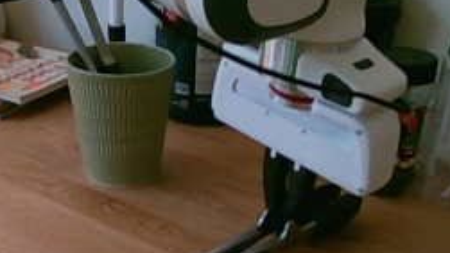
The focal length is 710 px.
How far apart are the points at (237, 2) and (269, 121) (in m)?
0.18
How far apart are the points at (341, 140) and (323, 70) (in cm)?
6.7
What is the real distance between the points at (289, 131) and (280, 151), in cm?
2.6
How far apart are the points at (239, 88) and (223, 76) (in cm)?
2.2
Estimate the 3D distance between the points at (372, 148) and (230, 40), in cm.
15.2
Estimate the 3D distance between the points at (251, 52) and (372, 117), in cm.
15.0
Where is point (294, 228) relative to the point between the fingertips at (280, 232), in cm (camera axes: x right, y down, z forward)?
1.2, -0.4, -1.5
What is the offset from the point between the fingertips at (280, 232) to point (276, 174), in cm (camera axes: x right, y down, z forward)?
-1.1, -5.6, -4.1
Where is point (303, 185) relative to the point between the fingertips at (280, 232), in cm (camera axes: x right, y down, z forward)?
1.1, -4.4, -6.3
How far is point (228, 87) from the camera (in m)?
0.70
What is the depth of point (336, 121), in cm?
60.5
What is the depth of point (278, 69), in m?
0.60
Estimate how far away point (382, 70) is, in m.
0.59
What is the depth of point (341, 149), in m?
0.61
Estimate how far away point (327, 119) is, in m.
0.62
